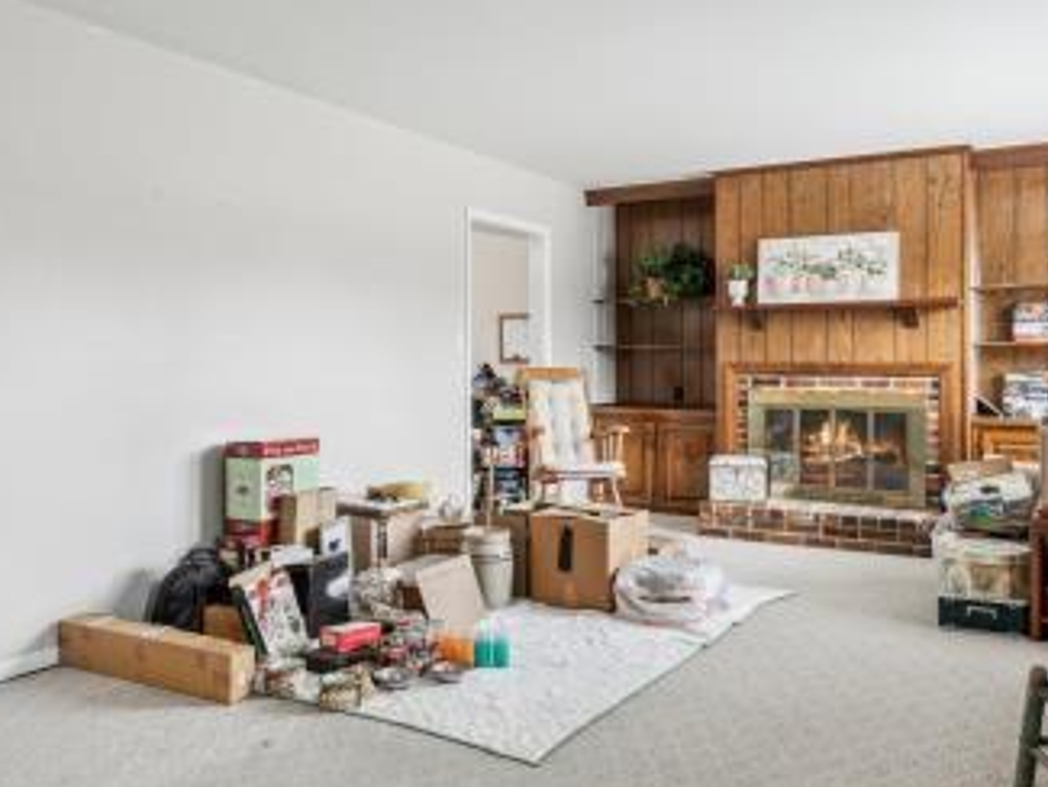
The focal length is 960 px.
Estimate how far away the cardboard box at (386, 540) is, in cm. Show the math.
Endpoints: (348, 518), (425, 518)
Real size: about 35.7 cm
Apparent size = 425 - 348 = 77 px
Distance from the camera = focal length * real size / apparent size = 960 * 35.7 / 77 = 445.1 cm
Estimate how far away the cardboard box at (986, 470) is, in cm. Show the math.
Endpoints: (948, 475), (1015, 464)
Real size: about 37.1 cm
Apparent size = sqrt((1015 - 948)^2 + (475 - 464)^2) = 68 px
Distance from the camera = focal length * real size / apparent size = 960 * 37.1 / 68 = 523.8 cm
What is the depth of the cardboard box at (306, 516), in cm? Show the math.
Endpoints: (276, 513), (337, 513)
Real size: about 27.0 cm
Apparent size = 337 - 276 = 61 px
Distance from the camera = focal length * real size / apparent size = 960 * 27.0 / 61 = 424.9 cm
